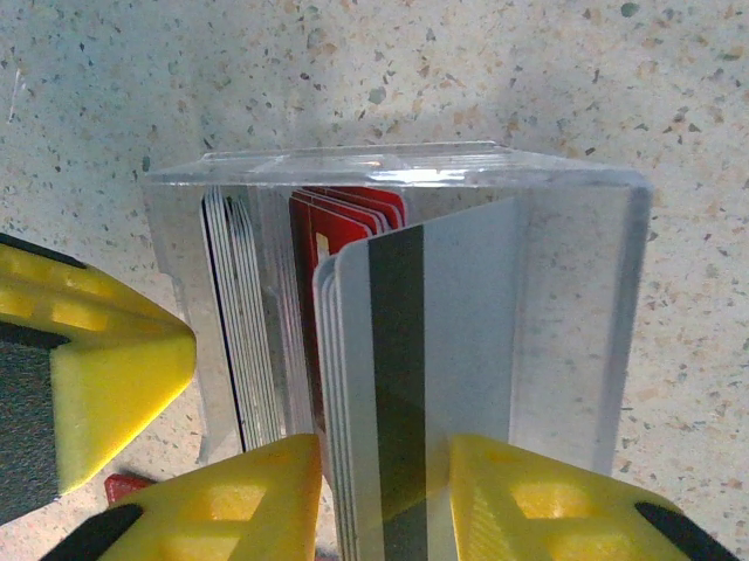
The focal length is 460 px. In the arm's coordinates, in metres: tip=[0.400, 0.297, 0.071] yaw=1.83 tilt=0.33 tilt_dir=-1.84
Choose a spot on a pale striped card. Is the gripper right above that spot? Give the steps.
Pale striped card: at (404, 387)
Where the gripper would land: (383, 455)
Gap right in the image ≈ 0.006 m
Gap up in the image ≈ 0.018 m
Image right, in the arm's axes = (cos(yaw), sin(yaw)) = (cos(1.83), sin(1.83)) = (-0.256, 0.967)
Image up, in the arm's axes = (-sin(yaw), cos(yaw)) = (-0.967, -0.256)
Move = gap right × image right + gap up × image up = 0.006 × (-0.256, 0.967) + 0.018 × (-0.967, -0.256) = (-0.019, 0.001) m
Target = tip + move = (0.400, 0.297) + (-0.019, 0.001) = (0.381, 0.298) m
Distance to move = √((-0.019)² + 0.001²) = 0.019 m
Lined up (within 0.02 m)? 0.019 < 0.02, so yes
